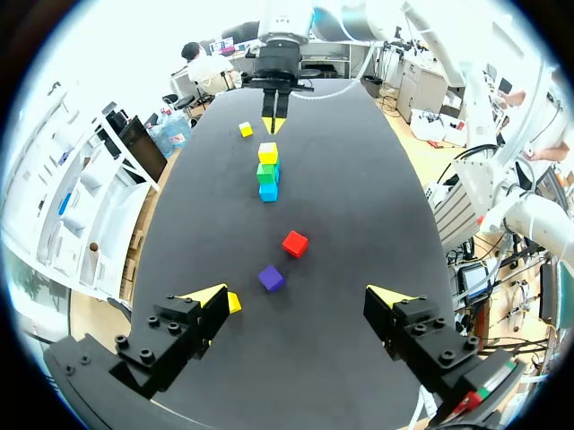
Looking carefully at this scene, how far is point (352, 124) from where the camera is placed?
49.4cm

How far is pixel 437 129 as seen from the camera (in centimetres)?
140.7

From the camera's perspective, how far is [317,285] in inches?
11.62

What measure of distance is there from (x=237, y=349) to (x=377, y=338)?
23.0cm

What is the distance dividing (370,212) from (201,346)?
0.351 metres

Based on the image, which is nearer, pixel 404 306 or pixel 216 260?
pixel 404 306

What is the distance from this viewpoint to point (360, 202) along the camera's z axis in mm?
363

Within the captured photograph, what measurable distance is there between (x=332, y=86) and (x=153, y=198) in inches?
70.36

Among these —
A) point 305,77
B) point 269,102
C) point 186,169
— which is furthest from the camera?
point 305,77

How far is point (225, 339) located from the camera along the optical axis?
257mm

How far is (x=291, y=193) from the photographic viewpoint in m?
0.388

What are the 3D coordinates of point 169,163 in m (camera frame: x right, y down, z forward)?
(-1.417, -0.626, 1.701)

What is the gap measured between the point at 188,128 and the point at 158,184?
0.766m

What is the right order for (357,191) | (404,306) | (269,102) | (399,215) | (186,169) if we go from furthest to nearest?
(186,169), (357,191), (399,215), (269,102), (404,306)

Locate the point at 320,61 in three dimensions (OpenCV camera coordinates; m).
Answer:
(0.381, -2.428, 2.126)

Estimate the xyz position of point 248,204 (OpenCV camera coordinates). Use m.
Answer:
(-0.097, -0.031, 0.384)

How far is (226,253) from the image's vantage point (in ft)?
1.099

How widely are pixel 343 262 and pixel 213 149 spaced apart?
471 mm

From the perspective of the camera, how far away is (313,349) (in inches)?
9.58

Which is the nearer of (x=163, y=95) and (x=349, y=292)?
(x=349, y=292)

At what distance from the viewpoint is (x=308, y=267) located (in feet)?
1.022

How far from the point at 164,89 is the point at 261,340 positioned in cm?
320.3

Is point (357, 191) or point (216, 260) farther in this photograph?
point (357, 191)
